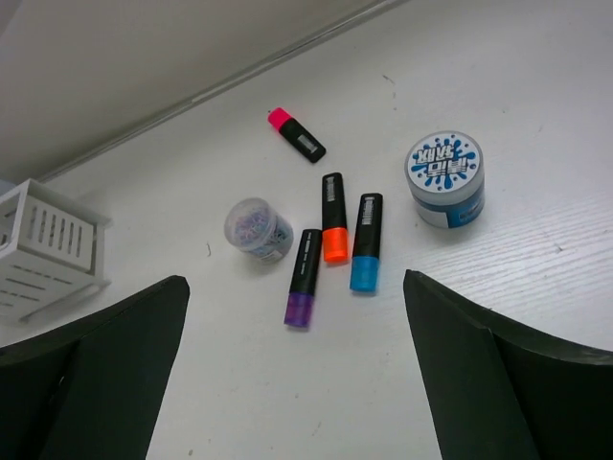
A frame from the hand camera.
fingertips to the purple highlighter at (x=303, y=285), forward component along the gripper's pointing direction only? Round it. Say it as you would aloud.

thirteen centimetres

